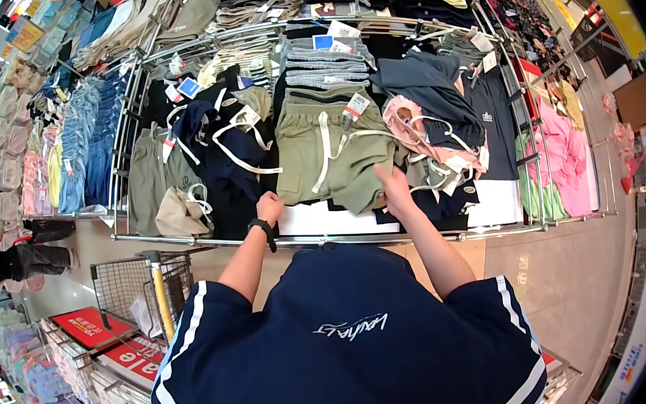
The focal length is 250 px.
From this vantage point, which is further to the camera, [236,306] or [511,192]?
[511,192]

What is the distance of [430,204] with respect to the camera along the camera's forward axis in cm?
70.7

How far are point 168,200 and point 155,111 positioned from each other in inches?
15.30

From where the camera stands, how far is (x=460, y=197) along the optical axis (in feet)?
2.284

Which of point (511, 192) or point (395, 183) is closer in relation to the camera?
point (395, 183)

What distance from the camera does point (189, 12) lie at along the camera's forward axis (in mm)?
772

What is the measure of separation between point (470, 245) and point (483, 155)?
3.336 feet

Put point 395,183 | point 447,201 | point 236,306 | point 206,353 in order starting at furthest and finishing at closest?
1. point 447,201
2. point 395,183
3. point 236,306
4. point 206,353

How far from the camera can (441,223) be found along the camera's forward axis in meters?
0.715

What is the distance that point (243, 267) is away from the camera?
45.7 cm

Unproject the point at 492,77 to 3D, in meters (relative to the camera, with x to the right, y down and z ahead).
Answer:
(0.674, -0.478, 0.701)

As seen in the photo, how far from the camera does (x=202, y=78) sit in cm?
75.7

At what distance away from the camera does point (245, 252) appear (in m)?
0.487

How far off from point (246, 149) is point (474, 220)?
2.435 ft

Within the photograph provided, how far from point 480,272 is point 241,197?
63.65 inches

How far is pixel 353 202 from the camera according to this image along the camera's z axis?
64.7 centimetres

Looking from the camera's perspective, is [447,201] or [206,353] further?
[447,201]

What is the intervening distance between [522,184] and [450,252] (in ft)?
2.079

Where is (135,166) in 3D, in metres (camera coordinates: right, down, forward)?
(-0.672, -0.127, 0.690)

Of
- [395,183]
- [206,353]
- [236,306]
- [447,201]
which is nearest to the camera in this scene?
[206,353]

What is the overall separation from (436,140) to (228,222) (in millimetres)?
640

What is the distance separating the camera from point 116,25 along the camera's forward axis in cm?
83.1

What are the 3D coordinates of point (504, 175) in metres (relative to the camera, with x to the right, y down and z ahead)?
(0.660, -0.093, 0.706)
